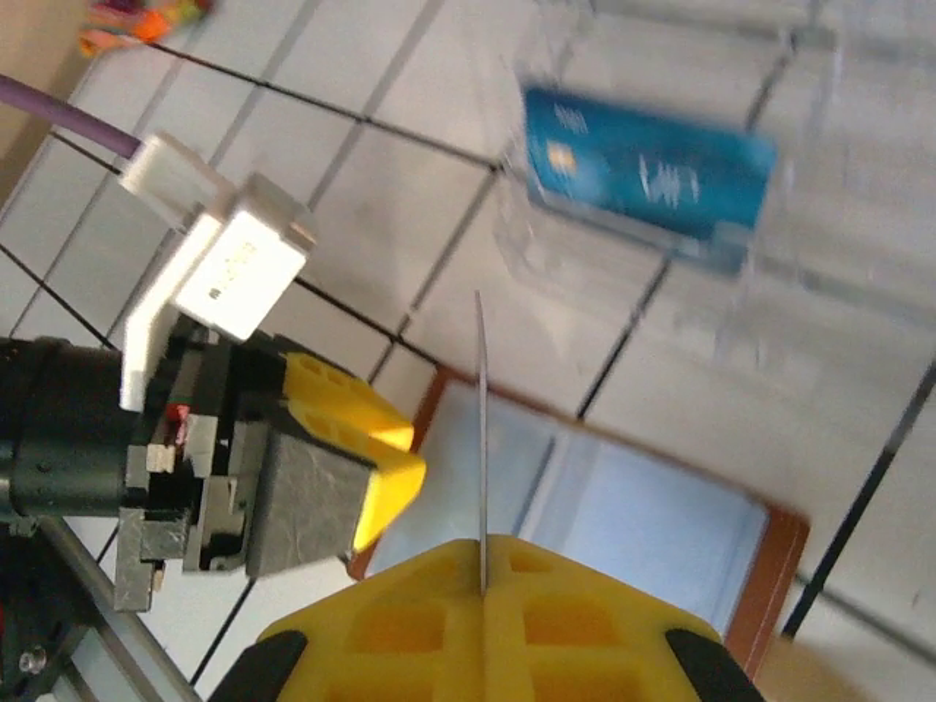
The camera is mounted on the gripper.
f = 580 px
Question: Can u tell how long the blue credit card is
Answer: 0.088 metres.

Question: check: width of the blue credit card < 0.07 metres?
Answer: Yes.

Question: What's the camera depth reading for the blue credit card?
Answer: 0.203 metres.

